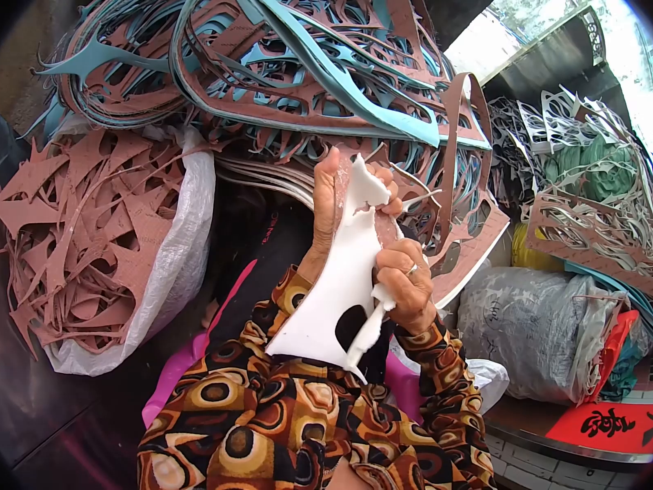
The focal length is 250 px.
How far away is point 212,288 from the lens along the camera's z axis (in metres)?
0.748

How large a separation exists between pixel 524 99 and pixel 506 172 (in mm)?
598

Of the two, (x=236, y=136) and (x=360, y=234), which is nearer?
(x=360, y=234)

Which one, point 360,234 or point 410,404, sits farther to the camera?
point 410,404

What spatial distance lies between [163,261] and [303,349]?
0.713 feet

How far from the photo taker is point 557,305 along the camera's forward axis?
0.514m

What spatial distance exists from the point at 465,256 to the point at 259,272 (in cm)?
50.6

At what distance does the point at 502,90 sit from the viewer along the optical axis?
1.017 m

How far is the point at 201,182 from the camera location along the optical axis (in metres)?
0.337

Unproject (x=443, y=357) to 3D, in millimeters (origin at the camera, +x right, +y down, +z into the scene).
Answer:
(156, 150, 284)

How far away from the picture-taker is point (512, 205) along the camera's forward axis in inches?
43.20

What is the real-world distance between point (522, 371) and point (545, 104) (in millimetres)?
1464

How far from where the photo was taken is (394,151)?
595 mm

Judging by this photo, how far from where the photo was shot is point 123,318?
0.971ft

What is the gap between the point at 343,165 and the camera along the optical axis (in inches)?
18.16

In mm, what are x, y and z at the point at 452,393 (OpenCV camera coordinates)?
(181, 212, 282)

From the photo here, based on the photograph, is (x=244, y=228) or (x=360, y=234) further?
(x=244, y=228)

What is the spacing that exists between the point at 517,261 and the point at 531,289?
545mm

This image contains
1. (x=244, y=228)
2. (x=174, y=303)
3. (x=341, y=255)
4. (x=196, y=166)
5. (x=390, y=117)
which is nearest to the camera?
(x=341, y=255)

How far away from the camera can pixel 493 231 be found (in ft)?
2.103

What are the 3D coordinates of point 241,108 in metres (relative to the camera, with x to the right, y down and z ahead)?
(-0.139, -0.225, 0.352)

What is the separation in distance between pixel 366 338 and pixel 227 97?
488mm

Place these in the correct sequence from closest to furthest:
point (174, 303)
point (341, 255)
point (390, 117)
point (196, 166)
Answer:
point (341, 255), point (196, 166), point (174, 303), point (390, 117)
